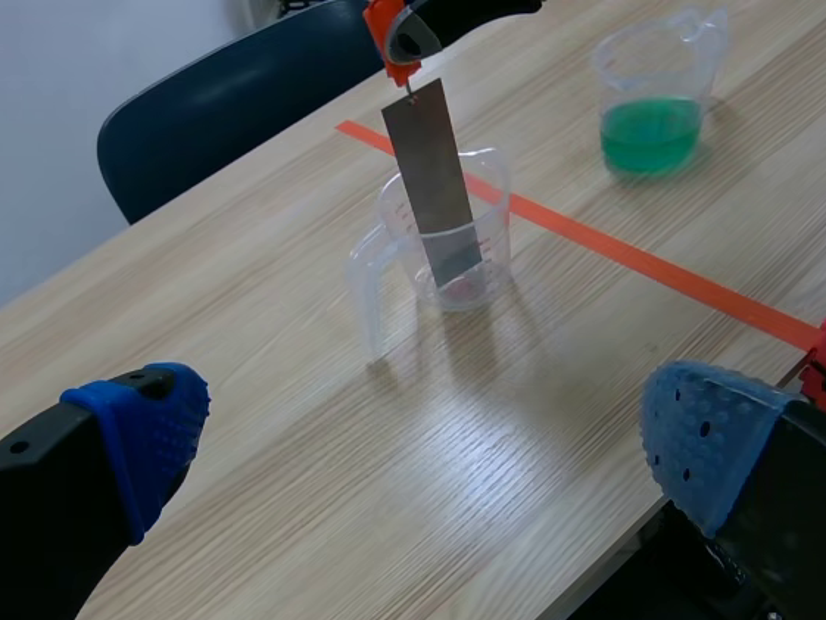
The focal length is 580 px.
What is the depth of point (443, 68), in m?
0.70
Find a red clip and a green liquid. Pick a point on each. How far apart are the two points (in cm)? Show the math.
Red clip: at (823, 376), depth ≈ 32.2 cm
Green liquid: at (650, 136), depth ≈ 45.1 cm
Difference across the image ≈ 19.0 cm
Depth difference = 45.1 - 32.2 = 12.9 cm
Distance = √(difference across the image² + depth difference²) = √(19.0² + 12.9²) = 23.0 cm
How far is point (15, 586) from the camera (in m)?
0.07
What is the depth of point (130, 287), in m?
0.58
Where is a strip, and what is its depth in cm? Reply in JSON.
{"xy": [784, 327], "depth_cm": 35.0}
